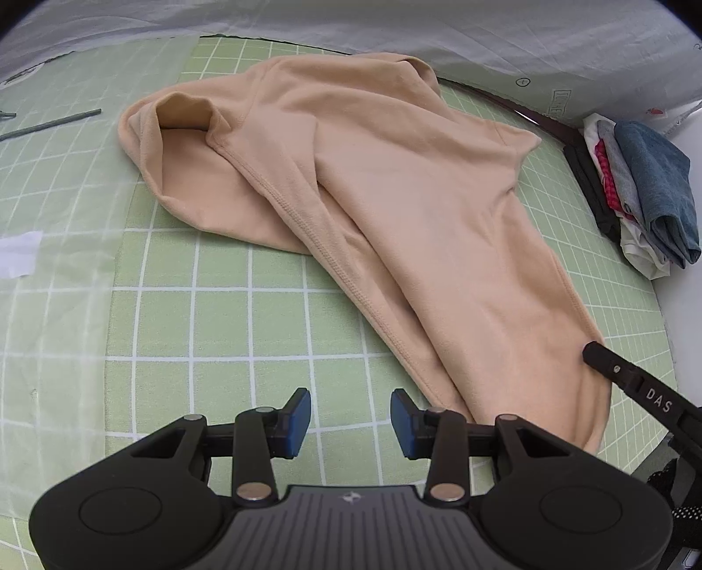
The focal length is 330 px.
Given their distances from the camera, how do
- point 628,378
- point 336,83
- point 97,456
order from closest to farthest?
point 97,456 < point 628,378 < point 336,83

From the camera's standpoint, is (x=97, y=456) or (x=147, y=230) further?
(x=147, y=230)

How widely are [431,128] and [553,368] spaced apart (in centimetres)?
26.7

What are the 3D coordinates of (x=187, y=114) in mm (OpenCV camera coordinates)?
(-131, -165, 201)

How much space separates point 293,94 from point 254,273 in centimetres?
19.2

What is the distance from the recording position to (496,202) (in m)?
0.311

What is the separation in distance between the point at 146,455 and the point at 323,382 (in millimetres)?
142

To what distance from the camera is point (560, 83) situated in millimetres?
376

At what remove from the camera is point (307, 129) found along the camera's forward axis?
248 mm

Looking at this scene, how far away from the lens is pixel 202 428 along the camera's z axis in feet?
0.278

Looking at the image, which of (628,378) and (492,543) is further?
(628,378)

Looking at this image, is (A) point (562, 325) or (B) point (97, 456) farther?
(A) point (562, 325)

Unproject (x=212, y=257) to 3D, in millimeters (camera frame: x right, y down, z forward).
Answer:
(-95, -43, 209)

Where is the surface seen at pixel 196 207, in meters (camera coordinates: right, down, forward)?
(-0.111, -0.081, 0.208)

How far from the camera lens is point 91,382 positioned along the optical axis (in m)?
0.152

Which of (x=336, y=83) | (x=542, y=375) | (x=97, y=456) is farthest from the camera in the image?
(x=336, y=83)

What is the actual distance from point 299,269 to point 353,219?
0.056 meters

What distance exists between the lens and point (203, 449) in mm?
82

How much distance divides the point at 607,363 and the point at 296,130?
0.324 meters

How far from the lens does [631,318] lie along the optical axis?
0.411m

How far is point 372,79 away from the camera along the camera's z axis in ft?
0.938

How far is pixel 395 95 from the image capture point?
0.303 m

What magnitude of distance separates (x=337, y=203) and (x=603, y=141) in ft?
2.080
